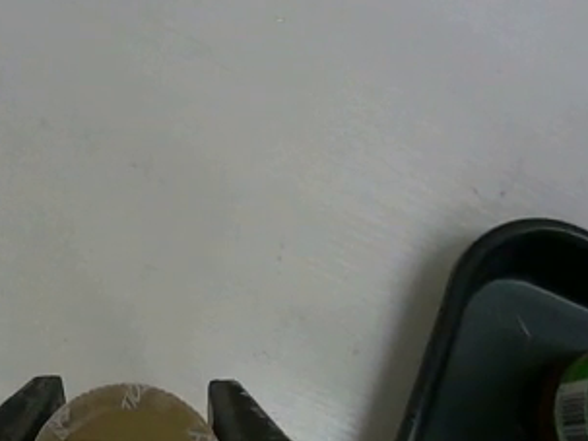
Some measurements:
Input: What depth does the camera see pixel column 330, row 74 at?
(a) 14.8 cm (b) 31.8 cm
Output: b
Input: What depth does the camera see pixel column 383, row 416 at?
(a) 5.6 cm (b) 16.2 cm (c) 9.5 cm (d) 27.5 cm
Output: d
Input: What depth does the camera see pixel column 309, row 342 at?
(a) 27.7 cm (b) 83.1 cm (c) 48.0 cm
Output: a
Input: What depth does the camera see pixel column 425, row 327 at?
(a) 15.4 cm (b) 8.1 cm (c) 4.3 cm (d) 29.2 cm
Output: d
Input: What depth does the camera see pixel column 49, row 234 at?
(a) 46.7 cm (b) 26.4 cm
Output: b
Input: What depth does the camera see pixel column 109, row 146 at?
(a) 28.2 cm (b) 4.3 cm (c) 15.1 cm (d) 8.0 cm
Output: a
